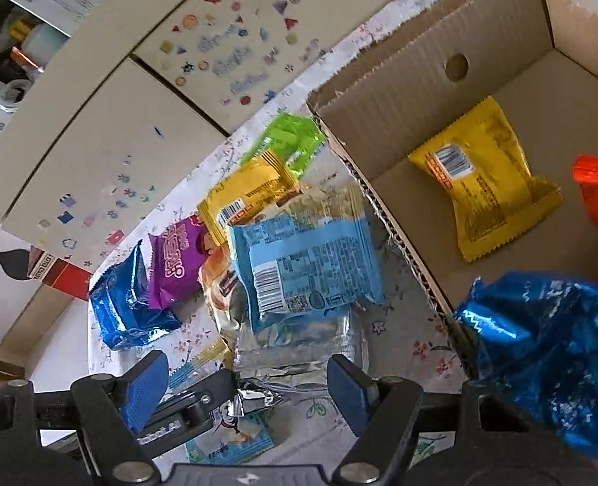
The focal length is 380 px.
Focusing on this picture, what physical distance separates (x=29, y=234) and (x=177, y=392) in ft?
0.99

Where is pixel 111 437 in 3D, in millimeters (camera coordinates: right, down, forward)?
(-35, 37, 59)

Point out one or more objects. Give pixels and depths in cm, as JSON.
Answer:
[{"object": "yellow packet", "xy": [485, 177], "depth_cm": 18.5}, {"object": "cardboard box", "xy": [429, 48], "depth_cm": 19.7}]

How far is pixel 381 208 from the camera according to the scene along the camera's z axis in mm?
176

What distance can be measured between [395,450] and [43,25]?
0.44 meters

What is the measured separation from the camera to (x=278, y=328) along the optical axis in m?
0.22

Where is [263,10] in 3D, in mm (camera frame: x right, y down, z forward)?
(-28, -236, 335)

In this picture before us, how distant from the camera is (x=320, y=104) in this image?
20.1cm

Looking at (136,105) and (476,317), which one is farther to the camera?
(136,105)

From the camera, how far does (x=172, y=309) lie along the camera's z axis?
12.93 inches

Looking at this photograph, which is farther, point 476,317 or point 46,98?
point 46,98

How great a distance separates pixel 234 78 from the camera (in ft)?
1.23

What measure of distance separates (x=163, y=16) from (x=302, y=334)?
1.016 feet

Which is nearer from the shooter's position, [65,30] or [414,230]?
[414,230]

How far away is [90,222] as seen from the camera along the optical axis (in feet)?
1.38

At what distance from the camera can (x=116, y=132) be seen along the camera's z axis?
360mm

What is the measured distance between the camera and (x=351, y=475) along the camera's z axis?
0.05 m

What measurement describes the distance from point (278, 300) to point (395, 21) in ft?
1.07
